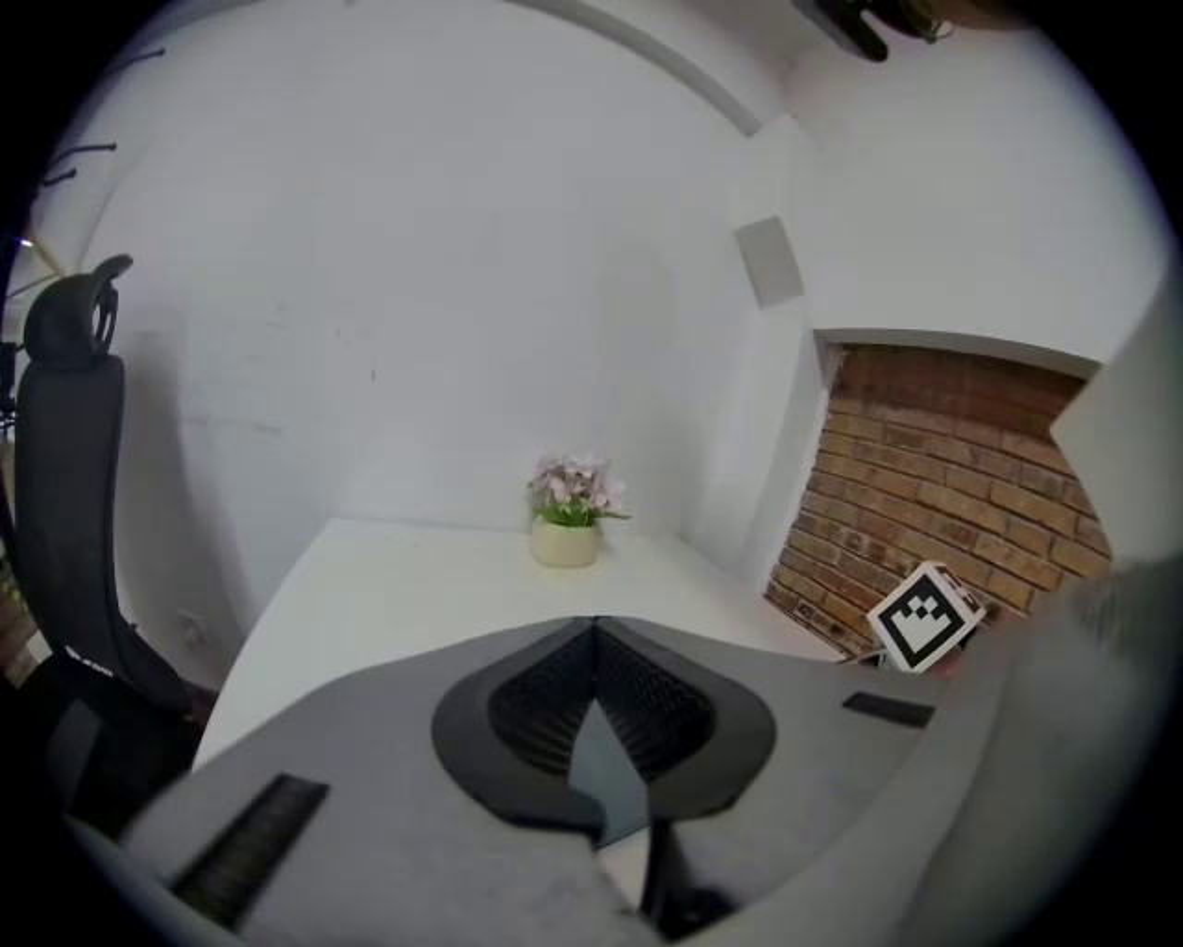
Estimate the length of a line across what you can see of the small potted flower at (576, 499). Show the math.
True size ≈ 19.4 cm
Opposite edges: (574, 457), (581, 564)
Apparent size = √((581 - 574)² + (564 - 457)²) = 107 px
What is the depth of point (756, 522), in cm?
68.4
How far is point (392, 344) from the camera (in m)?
0.39
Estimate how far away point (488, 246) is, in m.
0.40
